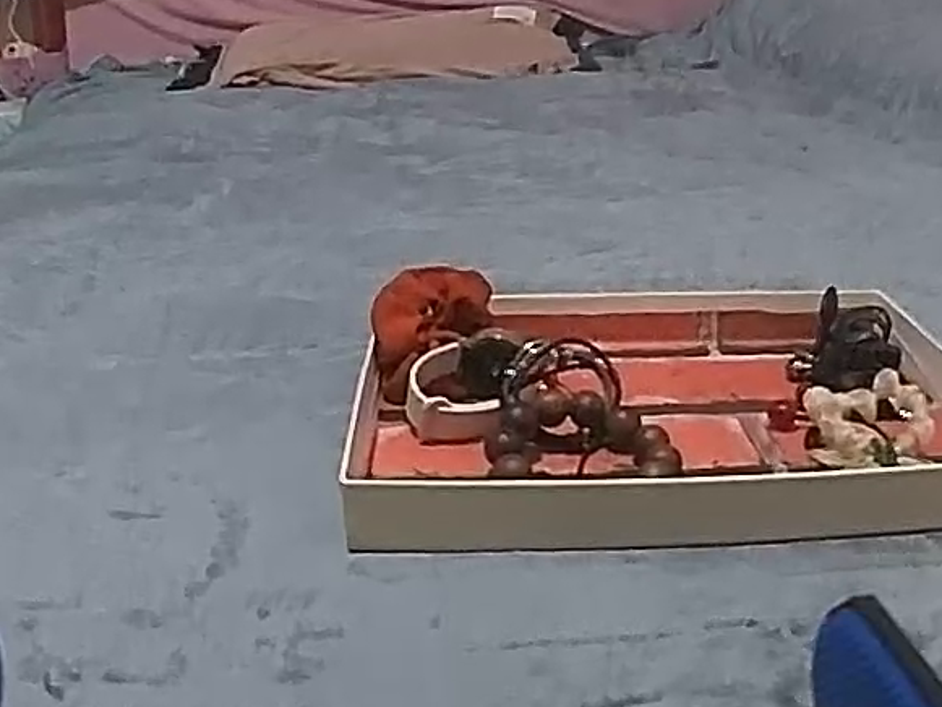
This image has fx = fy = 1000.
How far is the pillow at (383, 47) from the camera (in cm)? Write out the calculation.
True size ~ 66.7 cm
Opposite edges: (218, 59), (564, 36)
Size in pixels = sqrt((564 - 218)**2 + (59 - 36)**2) = 347 px
Distance = focal length * true size / size in pixels = 1000 * 66.7 / 347 = 192.2 cm
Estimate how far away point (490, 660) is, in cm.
35.0
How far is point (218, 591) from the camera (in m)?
0.40
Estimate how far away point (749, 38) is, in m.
1.68
